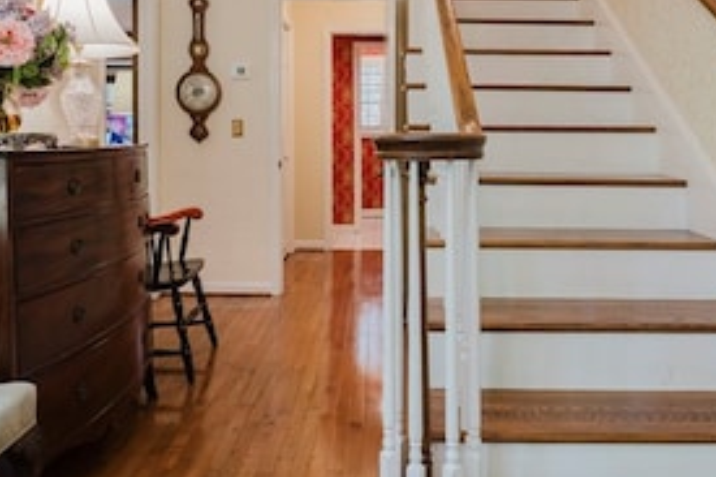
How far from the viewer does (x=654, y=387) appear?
2142mm

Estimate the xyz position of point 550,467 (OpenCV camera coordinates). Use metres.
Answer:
(0.48, 0.55, 1.91)

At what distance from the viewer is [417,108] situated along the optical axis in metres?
3.95

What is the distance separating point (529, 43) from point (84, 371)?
246 centimetres

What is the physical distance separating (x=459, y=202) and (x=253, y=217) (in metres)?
3.53

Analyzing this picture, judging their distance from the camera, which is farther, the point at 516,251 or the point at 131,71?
the point at 131,71

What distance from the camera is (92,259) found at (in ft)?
7.97

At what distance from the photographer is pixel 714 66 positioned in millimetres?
2380

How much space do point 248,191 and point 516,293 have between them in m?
2.93

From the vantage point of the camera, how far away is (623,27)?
315cm

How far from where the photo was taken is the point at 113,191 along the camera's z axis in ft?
8.38

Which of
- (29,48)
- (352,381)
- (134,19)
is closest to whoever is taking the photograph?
(29,48)

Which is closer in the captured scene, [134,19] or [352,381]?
[352,381]

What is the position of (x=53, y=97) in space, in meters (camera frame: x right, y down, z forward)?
(-1.36, -0.64, 3.25)

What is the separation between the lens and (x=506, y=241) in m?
2.41

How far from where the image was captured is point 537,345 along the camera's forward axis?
2143 millimetres

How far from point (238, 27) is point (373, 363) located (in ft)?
8.31

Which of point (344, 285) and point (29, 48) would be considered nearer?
point (29, 48)

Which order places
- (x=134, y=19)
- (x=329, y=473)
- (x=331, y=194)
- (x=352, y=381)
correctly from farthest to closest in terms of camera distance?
(x=331, y=194)
(x=134, y=19)
(x=352, y=381)
(x=329, y=473)

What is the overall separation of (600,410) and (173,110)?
3.75m

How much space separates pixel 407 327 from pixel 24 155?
1.14 m

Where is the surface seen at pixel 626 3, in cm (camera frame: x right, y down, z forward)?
(120, -105, 311)

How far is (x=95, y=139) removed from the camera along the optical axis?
136 inches
